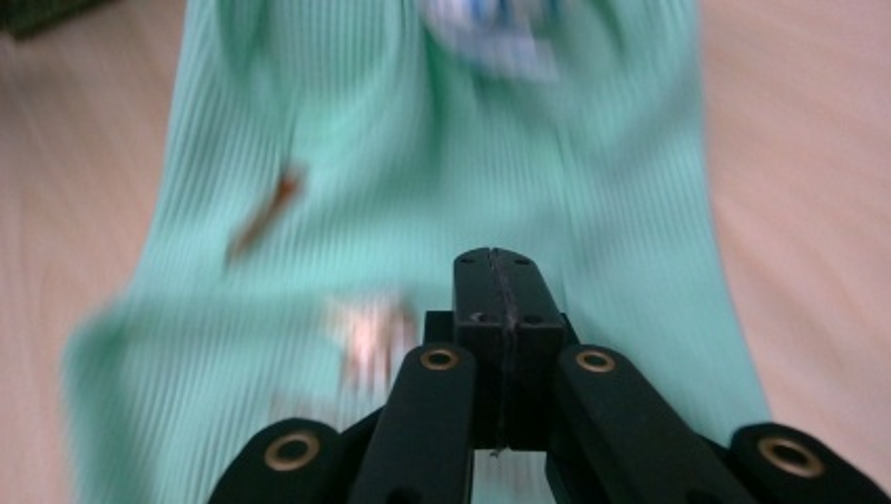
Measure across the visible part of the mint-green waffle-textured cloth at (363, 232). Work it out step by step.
True size ~ 19.5 cm
Endpoints: (143, 257), (707, 193)
Size in pixels = sqrt((707 - 143)**2 + (257 - 193)**2) = 568 px
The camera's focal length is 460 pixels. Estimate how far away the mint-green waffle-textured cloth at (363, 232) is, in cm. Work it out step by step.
Distance = focal length * true size / size in pixels = 460 * 19.5 / 568 = 15.8 cm
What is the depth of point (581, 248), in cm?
14.5
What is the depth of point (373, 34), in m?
0.164
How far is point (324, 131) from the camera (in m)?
0.172
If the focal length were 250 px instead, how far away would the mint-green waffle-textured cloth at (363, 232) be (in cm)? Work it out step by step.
Distance = focal length * true size / size in pixels = 250 * 19.5 / 568 = 8.6 cm
